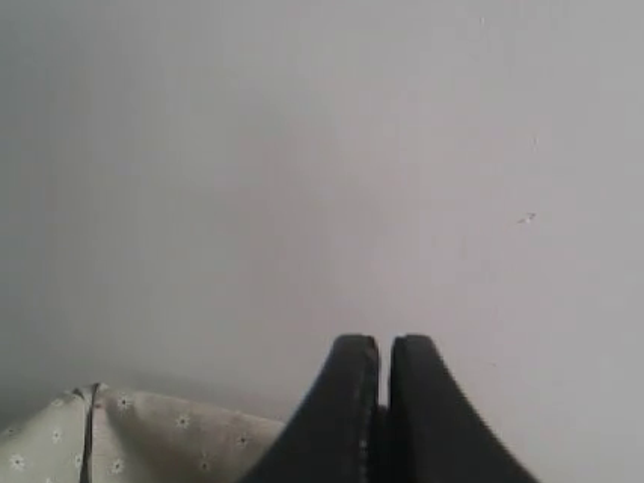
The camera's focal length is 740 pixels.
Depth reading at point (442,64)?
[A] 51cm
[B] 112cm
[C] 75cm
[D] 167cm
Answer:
[A]
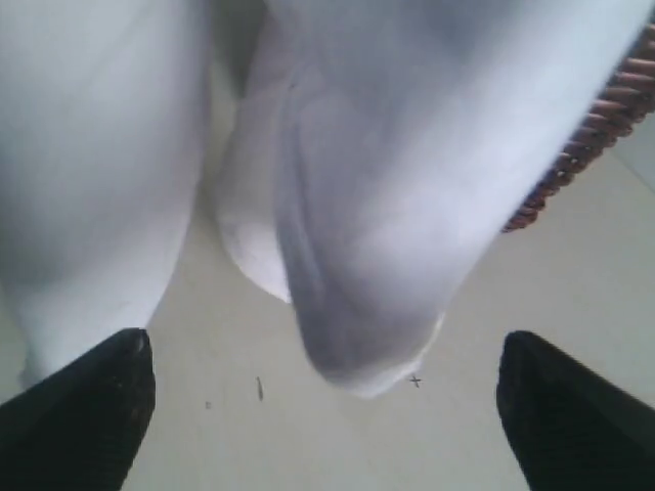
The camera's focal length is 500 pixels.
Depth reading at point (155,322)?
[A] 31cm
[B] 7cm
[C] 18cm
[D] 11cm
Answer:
[A]
